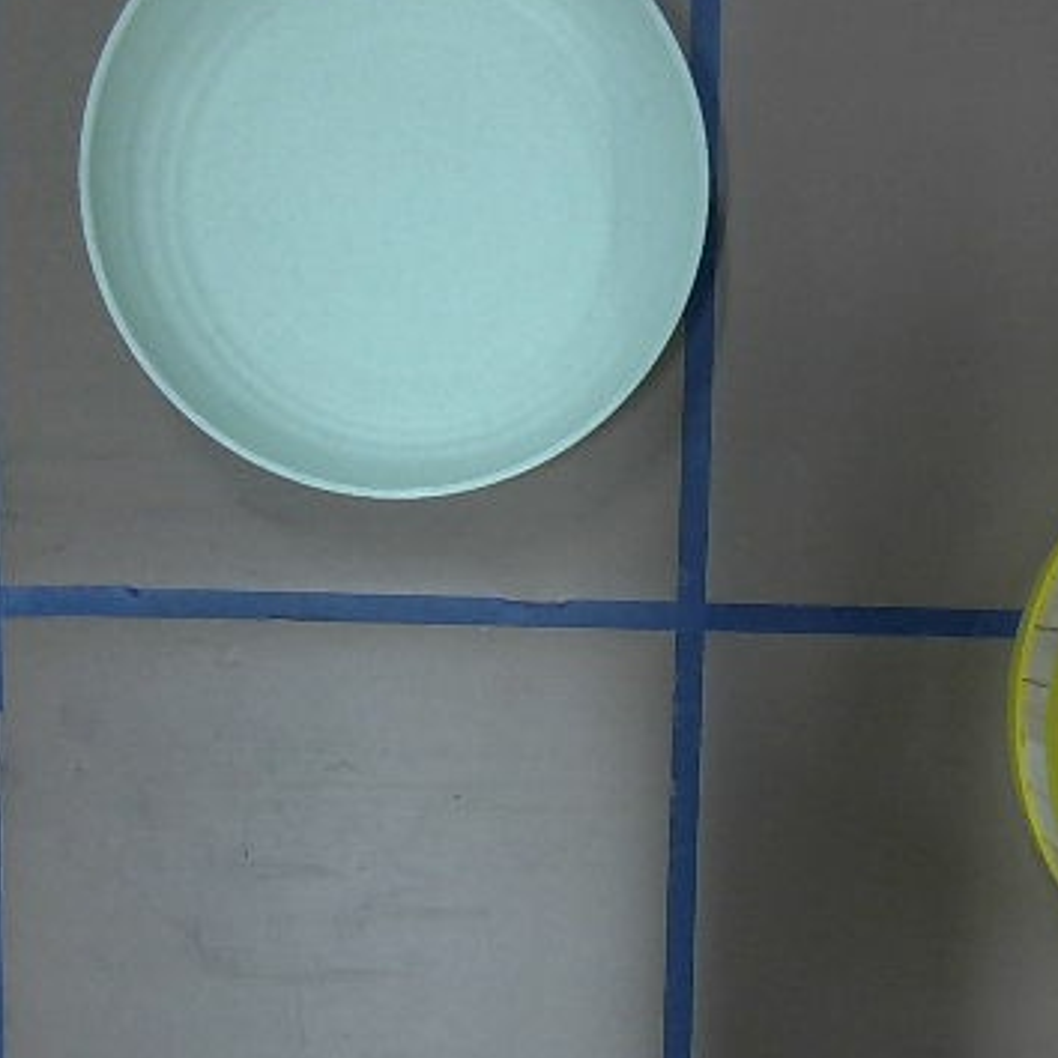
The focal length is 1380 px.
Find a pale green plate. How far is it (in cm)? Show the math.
Position in the image: (396, 195)
Edge pixels: (85, 227), (703, 227)
Size in pixels = 703 - 85 = 618 px
Physical size ≈ 19.8 cm
Depth = focal length × physical size / size in pixels = 1380 × 19.8 / 618 = 44.2 cm
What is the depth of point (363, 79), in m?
0.459
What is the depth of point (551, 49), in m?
0.458
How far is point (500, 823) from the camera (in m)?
0.484
